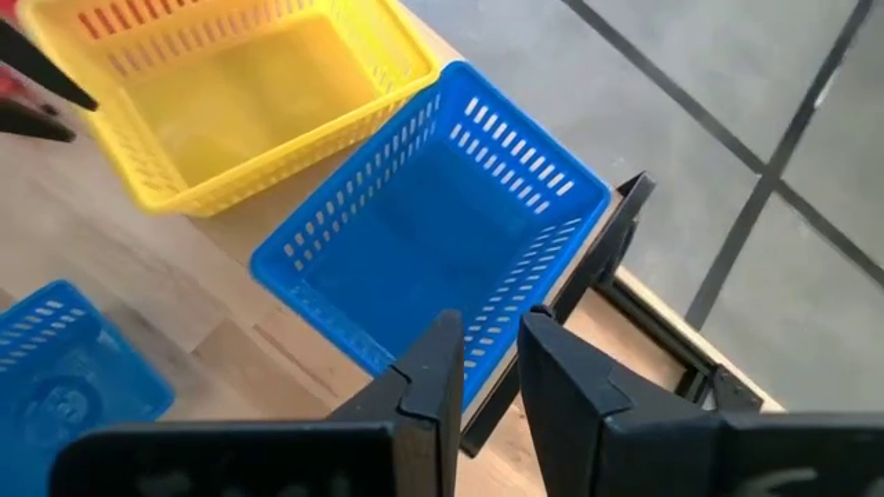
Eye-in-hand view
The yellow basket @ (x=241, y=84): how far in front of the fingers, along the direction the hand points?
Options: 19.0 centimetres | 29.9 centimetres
19.0 centimetres
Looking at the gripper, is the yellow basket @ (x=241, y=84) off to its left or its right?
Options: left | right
left
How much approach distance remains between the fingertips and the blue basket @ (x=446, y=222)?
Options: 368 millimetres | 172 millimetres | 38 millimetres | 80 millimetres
172 millimetres
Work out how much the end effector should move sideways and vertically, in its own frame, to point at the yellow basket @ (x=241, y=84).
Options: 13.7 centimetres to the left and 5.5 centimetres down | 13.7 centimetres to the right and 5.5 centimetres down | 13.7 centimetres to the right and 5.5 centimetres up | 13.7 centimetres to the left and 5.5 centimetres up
13.7 centimetres to the left and 5.5 centimetres up
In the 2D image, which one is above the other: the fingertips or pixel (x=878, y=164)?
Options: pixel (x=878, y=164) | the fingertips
pixel (x=878, y=164)
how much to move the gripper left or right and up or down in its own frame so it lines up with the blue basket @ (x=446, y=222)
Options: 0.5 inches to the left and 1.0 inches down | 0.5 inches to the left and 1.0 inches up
0.5 inches to the left and 1.0 inches down
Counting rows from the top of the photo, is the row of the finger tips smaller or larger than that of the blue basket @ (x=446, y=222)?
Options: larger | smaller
larger
